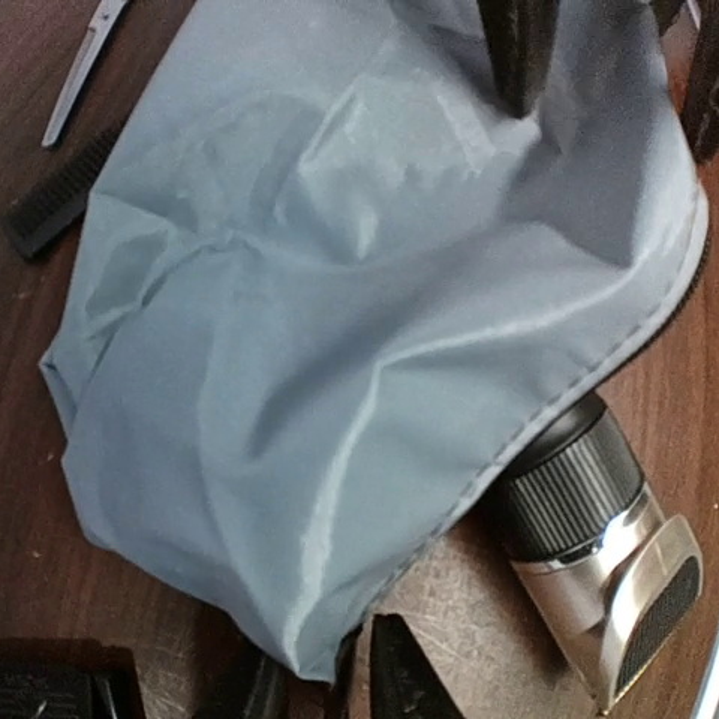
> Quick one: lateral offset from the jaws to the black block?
left 74mm
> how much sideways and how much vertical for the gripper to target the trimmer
right 58mm, up 13mm
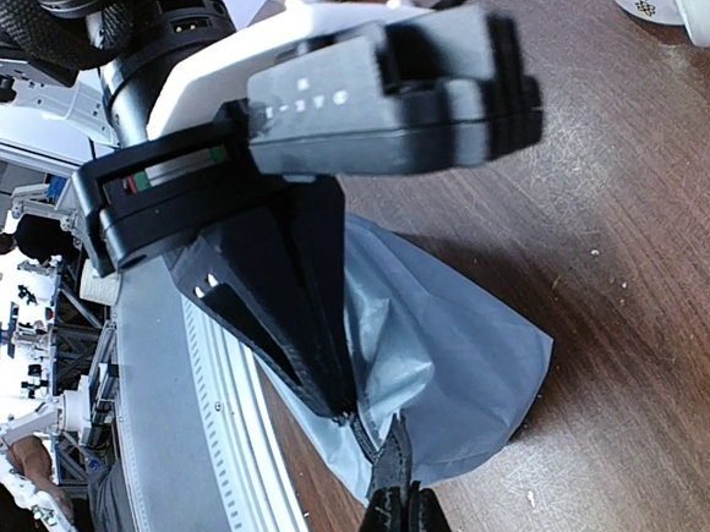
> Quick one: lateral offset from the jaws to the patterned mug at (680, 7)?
right 109mm
